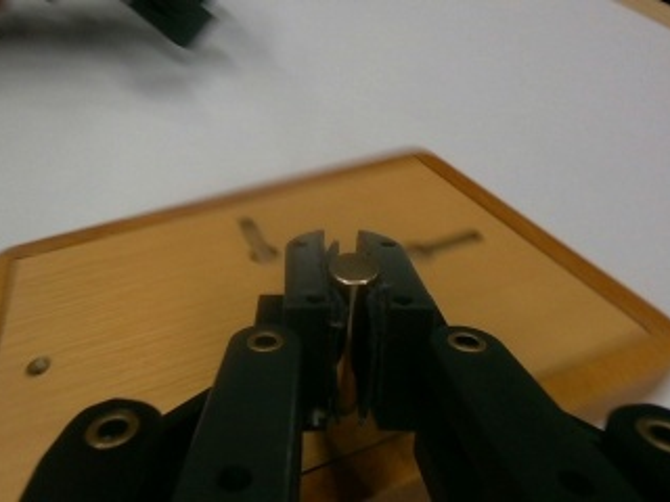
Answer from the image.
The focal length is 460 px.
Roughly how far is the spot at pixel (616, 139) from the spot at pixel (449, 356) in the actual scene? Approx. 23.6 cm
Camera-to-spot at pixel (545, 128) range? Approx. 25.0 cm
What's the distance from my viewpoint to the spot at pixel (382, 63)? Approx. 27.1 cm
